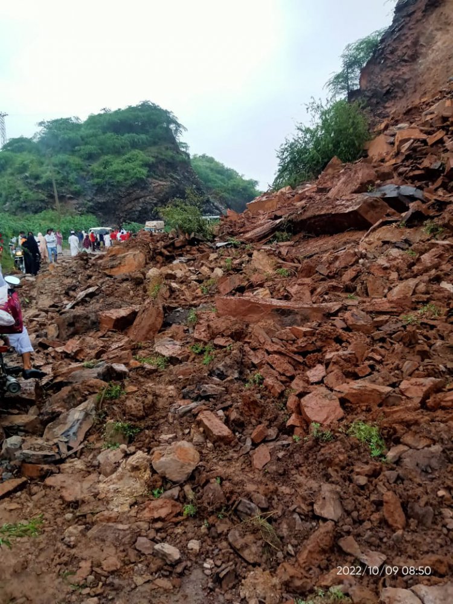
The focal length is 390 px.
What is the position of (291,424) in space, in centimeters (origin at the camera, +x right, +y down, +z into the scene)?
(47, 89, 285)

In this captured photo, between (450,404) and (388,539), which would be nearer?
(388,539)

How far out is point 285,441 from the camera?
2.77m

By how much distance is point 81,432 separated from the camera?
314 cm

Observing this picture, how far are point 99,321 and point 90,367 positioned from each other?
147 cm

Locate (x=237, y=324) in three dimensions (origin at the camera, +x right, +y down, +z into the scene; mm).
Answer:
(124, 251, 4320)

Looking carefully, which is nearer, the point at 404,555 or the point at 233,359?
the point at 404,555

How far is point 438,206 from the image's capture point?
20.0ft

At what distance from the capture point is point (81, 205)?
32.2 meters

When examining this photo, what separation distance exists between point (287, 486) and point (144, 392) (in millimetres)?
1604

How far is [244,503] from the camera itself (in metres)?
2.31

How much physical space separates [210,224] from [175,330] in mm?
5341

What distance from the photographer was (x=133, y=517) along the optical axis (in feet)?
7.75

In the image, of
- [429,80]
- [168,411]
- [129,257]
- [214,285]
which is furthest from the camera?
[429,80]

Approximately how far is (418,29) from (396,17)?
6.21 ft

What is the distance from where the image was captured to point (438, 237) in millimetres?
5395

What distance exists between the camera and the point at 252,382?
344cm

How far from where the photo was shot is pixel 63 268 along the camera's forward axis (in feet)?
30.2

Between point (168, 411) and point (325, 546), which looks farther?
point (168, 411)

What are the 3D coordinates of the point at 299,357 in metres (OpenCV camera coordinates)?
(0.67, 0.51, 3.58)

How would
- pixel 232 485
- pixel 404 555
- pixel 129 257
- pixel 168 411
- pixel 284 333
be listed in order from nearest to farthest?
pixel 404 555 < pixel 232 485 < pixel 168 411 < pixel 284 333 < pixel 129 257

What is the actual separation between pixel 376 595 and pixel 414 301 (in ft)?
9.63

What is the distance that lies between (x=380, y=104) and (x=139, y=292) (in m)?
13.1
